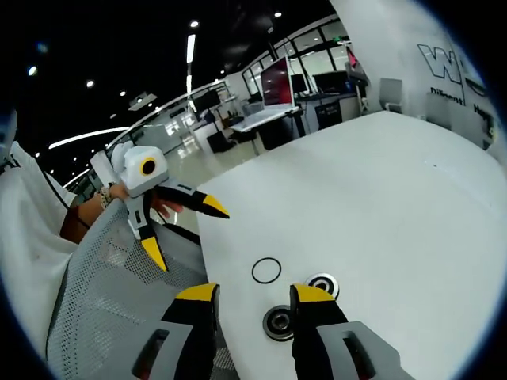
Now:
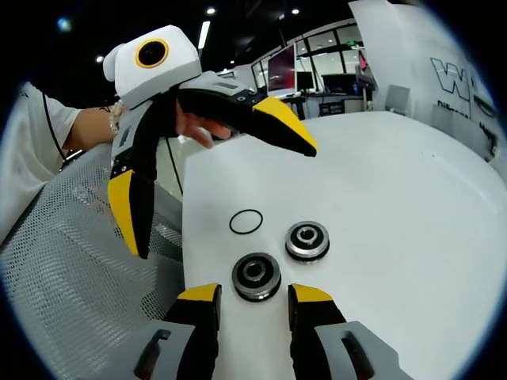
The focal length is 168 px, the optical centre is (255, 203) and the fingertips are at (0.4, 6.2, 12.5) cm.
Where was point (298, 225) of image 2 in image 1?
[313, 277]
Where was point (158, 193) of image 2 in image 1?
[172, 241]
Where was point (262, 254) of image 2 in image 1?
[285, 306]
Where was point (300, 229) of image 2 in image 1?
[315, 283]
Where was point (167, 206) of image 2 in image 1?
[185, 252]
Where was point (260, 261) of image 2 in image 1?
[284, 314]
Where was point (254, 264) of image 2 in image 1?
[280, 316]
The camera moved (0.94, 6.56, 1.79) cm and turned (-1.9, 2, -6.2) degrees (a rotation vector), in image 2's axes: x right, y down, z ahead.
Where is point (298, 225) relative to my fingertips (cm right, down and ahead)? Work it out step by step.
In image 1: (313, 277)
Lens distortion: too large to triangulate
Depth by eye ≈ 16.2 cm
Right of the camera ≈ 4.3 cm
Down from the camera ≈ 2.2 cm
From the fingertips = (right, down, depth) − fingertips = (4.3, 2.2, 16.2) − (0.4, 6.2, 12.5) = (3.9, -4.0, 3.7) cm
Between the fingers? no
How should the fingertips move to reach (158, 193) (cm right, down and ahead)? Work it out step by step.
In image 1: (172, 241)
Lens distortion: too large to triangulate
Depth by eye ≈ 26.4 cm
Right of the camera ≈ -17.2 cm
Down from the camera ≈ -1.7 cm
From the fingertips = (right, down, depth) − fingertips = (-17.2, -1.7, 26.4) − (0.4, 6.2, 12.5) = (-17.6, -7.9, 13.9) cm
Between the fingers? no
